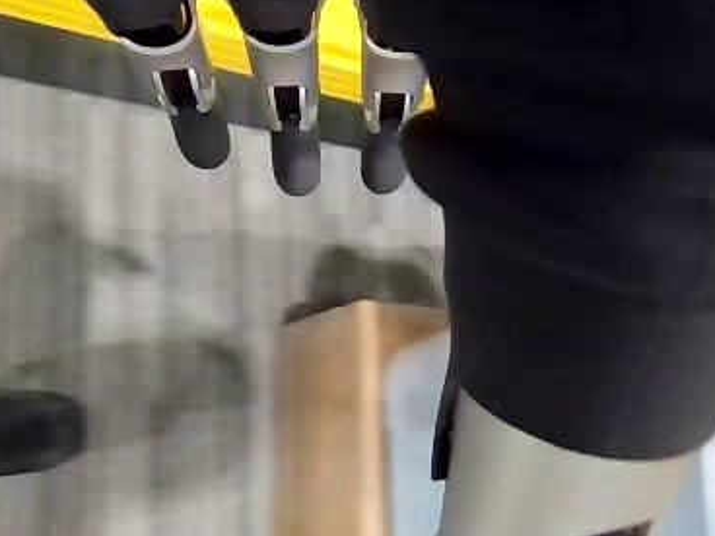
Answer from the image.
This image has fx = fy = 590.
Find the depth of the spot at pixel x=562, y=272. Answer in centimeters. 6.1
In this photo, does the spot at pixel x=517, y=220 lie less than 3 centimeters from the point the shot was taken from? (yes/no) no
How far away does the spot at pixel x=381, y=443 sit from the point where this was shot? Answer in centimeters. 47.9
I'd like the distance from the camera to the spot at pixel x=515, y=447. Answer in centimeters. 8.1
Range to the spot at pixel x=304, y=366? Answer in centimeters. 60.6
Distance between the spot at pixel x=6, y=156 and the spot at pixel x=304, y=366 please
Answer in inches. 13.1
